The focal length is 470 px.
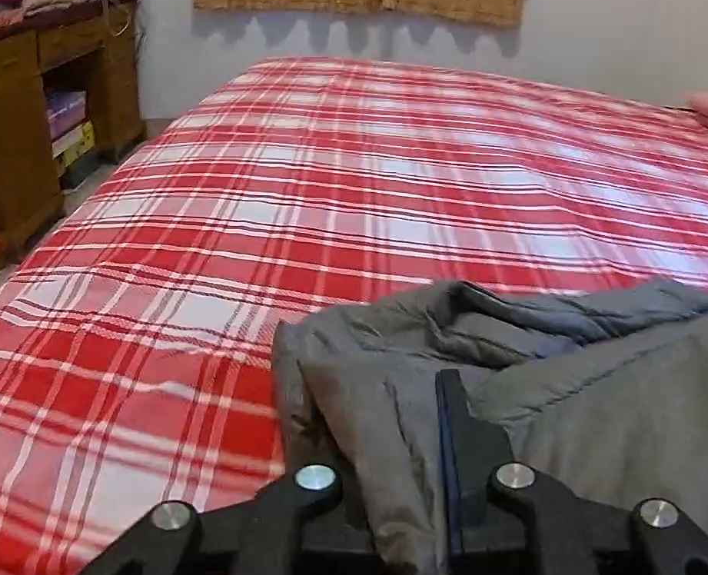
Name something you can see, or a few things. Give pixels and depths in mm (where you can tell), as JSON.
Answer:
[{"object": "wooden desk", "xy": [11, 108], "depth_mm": 1218}, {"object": "red plaid sheet", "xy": [326, 207]}]

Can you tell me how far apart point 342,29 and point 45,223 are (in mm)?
1454

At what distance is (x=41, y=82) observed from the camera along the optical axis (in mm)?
1328

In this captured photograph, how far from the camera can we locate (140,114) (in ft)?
6.87

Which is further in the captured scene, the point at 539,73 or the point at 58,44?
the point at 539,73

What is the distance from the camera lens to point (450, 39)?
181.6 centimetres

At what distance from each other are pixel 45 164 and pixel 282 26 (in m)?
1.16

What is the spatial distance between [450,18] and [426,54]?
19.8 cm

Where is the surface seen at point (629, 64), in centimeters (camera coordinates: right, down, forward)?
(124.2, -101.5, 173.3)

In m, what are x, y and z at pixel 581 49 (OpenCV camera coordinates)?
(0.993, -1.055, 1.742)

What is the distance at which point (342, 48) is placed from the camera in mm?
1893

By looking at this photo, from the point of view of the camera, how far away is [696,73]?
5.372 feet

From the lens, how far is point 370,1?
1.72 metres

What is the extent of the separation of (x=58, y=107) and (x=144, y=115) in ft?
2.03

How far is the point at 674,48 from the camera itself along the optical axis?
163.4 cm

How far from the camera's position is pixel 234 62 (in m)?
1.97
